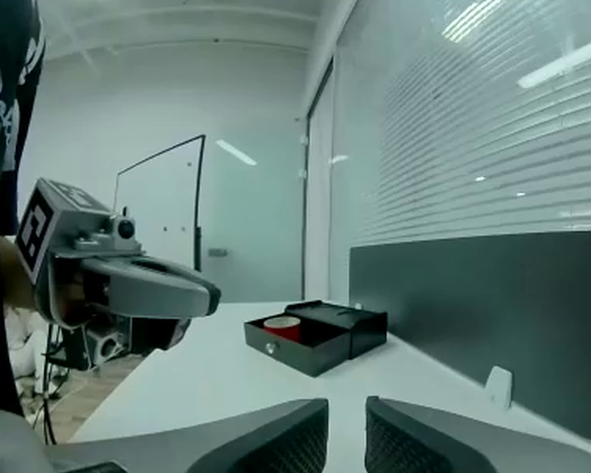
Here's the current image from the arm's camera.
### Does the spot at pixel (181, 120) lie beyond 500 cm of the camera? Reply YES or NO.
NO

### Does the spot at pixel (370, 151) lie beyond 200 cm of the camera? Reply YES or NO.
NO

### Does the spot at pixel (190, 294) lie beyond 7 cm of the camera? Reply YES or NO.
YES

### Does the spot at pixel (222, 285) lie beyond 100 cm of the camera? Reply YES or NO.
YES

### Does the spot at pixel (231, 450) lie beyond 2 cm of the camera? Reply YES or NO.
YES

